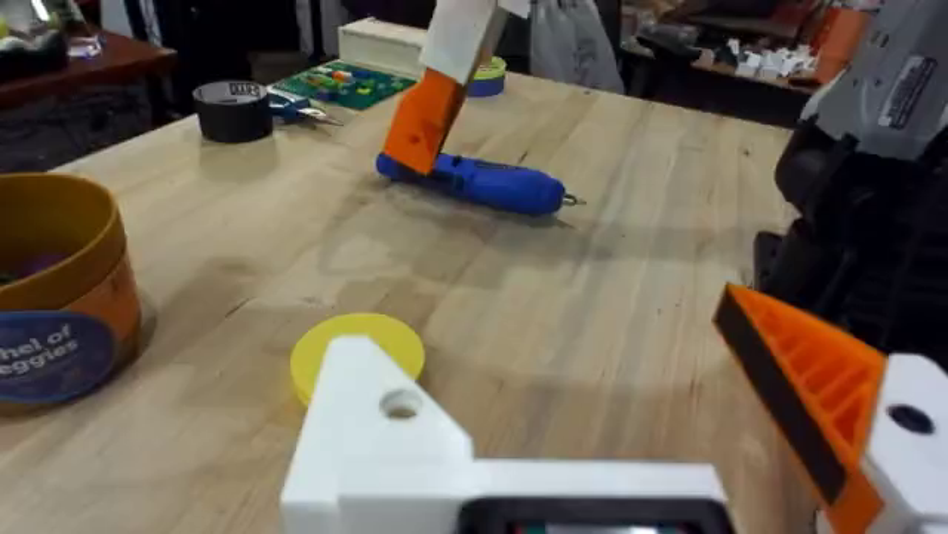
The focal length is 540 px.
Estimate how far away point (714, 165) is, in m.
0.716
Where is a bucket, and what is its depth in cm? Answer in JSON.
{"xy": [70, 312], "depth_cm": 29.9}
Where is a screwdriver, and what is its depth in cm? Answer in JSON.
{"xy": [519, 190], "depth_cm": 54.3}
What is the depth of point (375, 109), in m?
0.778
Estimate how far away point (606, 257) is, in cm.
51.6
